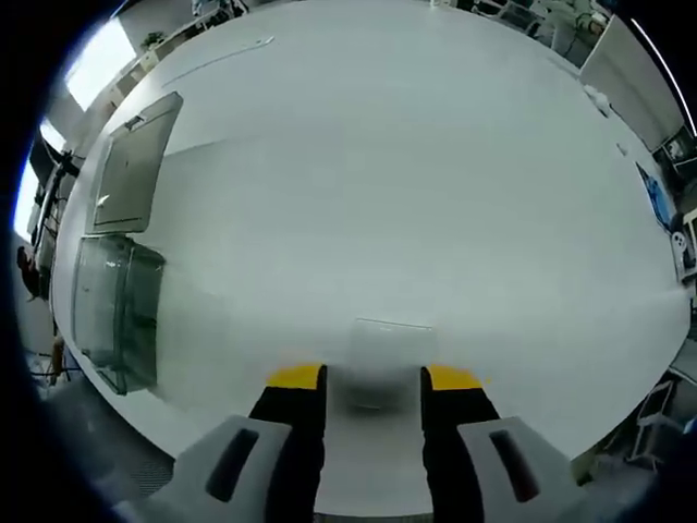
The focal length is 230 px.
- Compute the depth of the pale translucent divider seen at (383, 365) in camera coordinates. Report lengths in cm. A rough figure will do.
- 12 centimeters.
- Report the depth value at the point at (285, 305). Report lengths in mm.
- The depth is 130 millimeters.
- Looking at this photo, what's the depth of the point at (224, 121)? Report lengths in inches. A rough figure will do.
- Depth: 7 inches.
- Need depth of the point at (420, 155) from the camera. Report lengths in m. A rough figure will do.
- 0.16 meters from the camera.
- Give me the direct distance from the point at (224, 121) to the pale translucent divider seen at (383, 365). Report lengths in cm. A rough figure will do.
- 27 centimeters
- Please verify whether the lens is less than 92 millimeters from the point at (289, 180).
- No
